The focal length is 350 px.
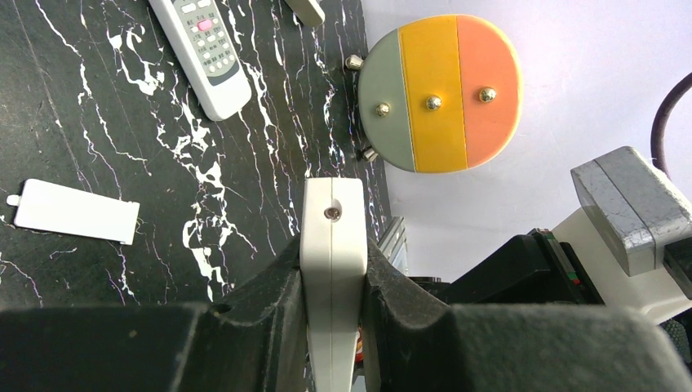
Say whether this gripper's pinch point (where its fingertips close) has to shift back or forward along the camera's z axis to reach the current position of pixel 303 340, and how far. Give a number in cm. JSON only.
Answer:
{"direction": "back", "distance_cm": 2.8}

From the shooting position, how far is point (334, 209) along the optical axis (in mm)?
114

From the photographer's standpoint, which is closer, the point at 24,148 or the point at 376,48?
the point at 24,148

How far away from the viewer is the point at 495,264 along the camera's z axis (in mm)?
187

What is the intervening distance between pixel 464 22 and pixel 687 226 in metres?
0.435

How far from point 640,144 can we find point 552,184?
153mm

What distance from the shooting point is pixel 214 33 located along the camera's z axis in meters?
0.273

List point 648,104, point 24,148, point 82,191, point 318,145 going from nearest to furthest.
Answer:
point 24,148 < point 82,191 < point 318,145 < point 648,104

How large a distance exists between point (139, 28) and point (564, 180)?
0.740 metres

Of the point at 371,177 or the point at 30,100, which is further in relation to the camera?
the point at 371,177

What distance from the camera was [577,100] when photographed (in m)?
0.638

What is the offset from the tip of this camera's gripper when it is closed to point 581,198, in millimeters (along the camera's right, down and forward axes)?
(115, -18, 13)

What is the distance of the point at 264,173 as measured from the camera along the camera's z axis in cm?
35.7

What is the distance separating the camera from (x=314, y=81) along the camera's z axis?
1.536 feet

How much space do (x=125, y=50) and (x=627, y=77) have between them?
0.743 meters

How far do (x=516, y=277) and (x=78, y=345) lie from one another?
186 millimetres

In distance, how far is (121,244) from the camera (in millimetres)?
214

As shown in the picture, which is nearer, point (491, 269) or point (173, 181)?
point (491, 269)

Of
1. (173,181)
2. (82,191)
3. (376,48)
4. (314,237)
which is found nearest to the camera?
(314,237)

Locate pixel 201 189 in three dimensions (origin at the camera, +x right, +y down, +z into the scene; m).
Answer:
(-0.109, -0.008, 0.277)

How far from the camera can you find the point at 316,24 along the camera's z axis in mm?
440

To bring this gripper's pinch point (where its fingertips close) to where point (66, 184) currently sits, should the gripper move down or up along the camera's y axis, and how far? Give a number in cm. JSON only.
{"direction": "up", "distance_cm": 2.6}

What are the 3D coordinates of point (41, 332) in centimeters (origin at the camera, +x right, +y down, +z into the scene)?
(-2.7, 1.2, 3.2)

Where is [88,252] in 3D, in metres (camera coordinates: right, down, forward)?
(-0.142, 0.030, 0.197)

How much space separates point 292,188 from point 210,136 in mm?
134

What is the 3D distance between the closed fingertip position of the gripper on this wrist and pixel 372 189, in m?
0.527

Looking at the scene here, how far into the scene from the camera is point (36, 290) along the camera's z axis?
17.3 cm
